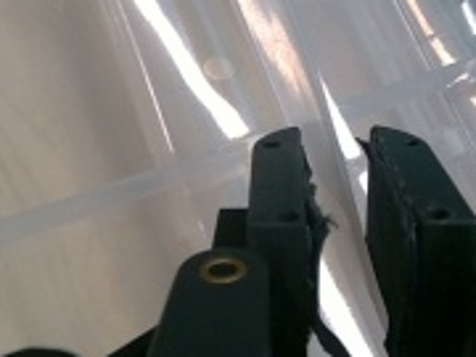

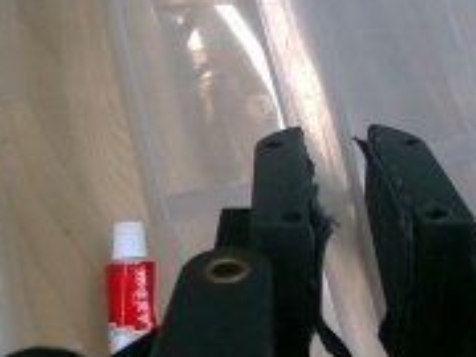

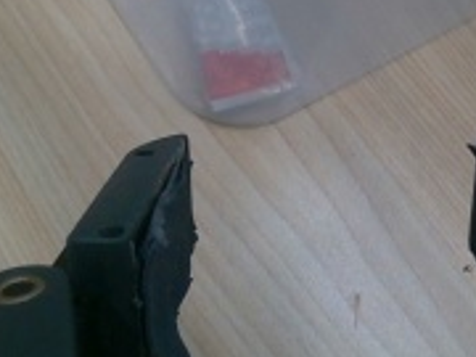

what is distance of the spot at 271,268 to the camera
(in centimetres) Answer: 17.7 centimetres
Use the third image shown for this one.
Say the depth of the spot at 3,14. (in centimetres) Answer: 18.6 centimetres
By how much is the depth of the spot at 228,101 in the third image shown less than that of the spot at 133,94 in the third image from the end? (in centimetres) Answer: 10.1 centimetres
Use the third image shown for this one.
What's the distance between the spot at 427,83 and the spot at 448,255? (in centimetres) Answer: 6.6 centimetres
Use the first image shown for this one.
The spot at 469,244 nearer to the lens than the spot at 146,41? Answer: yes
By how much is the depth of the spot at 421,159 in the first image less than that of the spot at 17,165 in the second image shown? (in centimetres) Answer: 17.5 centimetres
